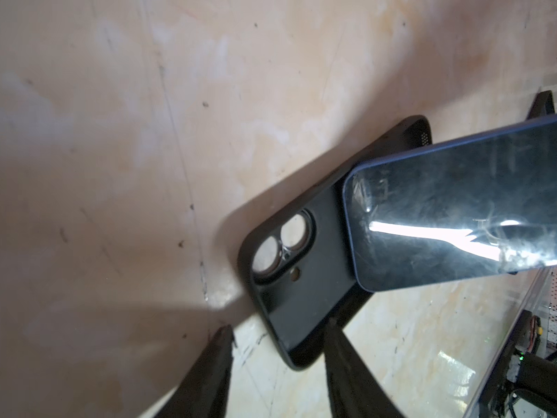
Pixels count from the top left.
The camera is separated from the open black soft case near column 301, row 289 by 11.7 cm.
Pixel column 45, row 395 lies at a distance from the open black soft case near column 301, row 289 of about 9.4 cm.
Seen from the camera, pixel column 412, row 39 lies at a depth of 14.4 cm.
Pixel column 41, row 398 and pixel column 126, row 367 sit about 2.1 cm from each other.
